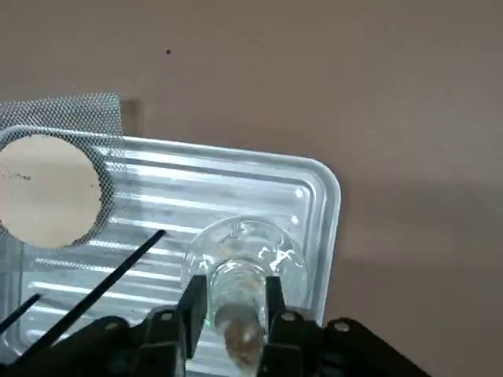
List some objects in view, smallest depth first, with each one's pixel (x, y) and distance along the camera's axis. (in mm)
1. black rod: [53, 334], 134 mm
2. wire gauze mat: [91, 122], 217 mm
3. metal tray: [181, 189], 228 mm
4. black rod: [18, 312], 240 mm

